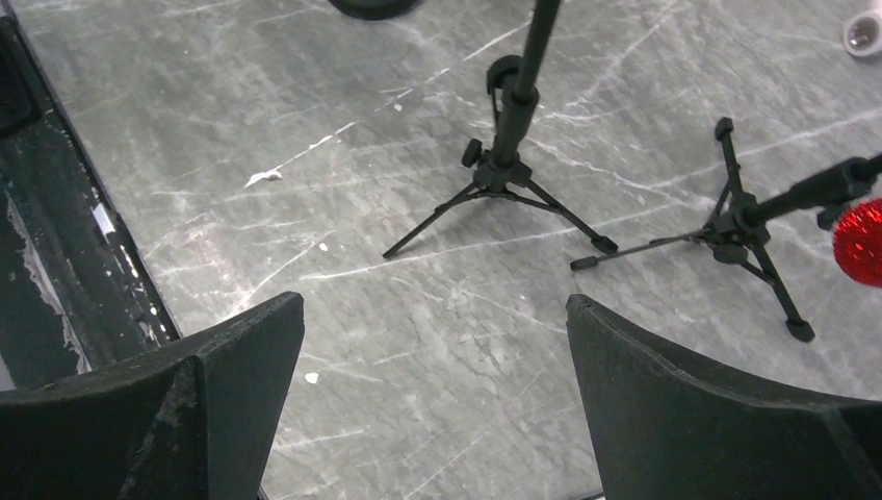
Where would you grab the red microphone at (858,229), its left or right side, to pull it in toward the middle of the image?

left

On which side should I place a label so it stays clear of the red microphone, right or left?

left

